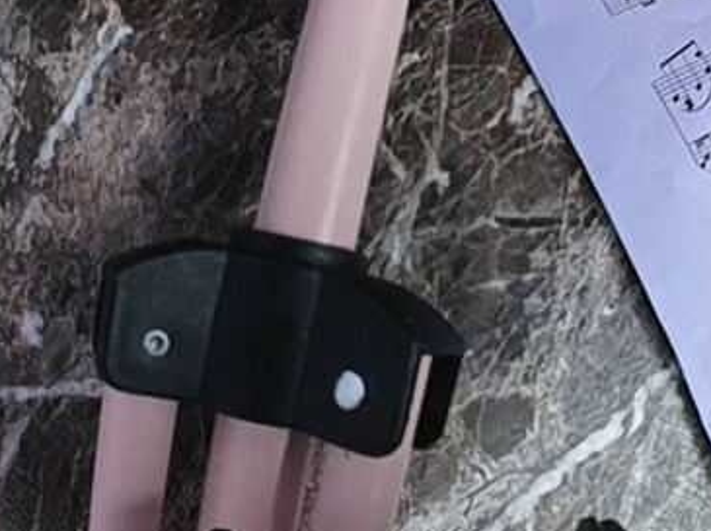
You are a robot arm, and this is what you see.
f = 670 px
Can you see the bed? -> no
The black collar @ <271, 358> — how wide is it in reality? -> The black collar @ <271, 358> is approximately 30 millimetres in width.
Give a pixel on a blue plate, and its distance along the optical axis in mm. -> I can't answer that: there isn't a blue plate in the photo.
